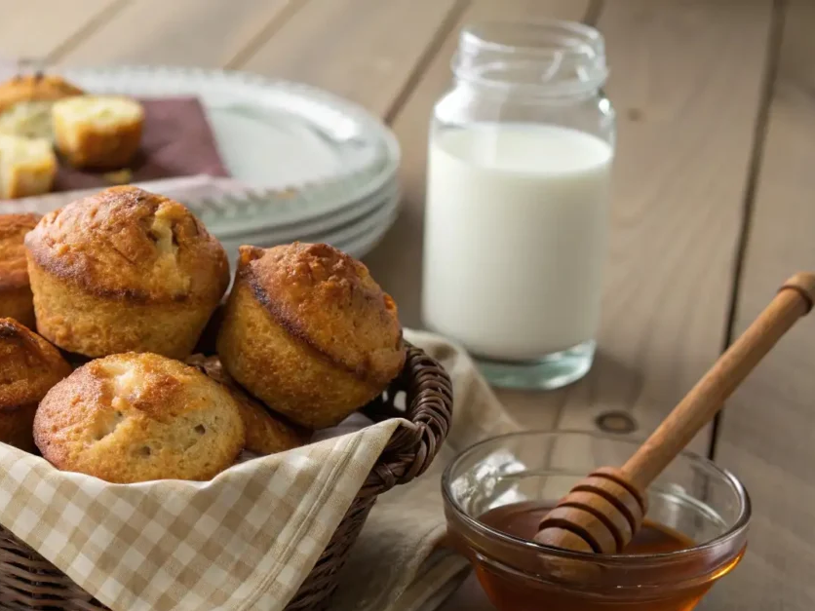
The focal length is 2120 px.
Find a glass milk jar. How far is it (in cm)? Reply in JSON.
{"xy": [520, 200], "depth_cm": 84.2}
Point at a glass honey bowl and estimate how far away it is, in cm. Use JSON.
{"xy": [592, 579], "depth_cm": 66.8}
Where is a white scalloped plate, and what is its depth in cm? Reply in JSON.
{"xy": [249, 133], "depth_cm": 104.1}
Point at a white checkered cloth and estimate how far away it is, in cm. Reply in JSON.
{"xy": [51, 510], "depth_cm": 63.4}
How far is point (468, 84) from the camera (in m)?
0.86
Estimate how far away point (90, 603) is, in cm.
65.2
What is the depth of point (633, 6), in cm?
132.6
